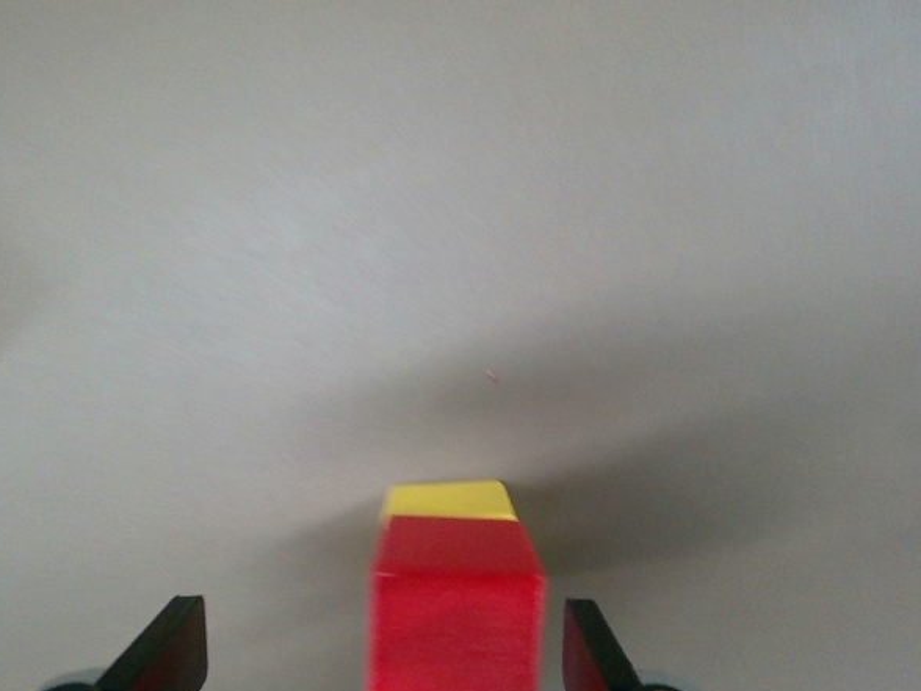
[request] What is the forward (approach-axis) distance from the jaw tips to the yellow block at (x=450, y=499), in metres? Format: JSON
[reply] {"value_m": 0.083}
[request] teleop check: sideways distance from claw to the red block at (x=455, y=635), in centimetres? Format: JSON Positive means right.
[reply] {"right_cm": 1.9}
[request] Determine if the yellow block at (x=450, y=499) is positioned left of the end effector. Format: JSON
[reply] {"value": false}
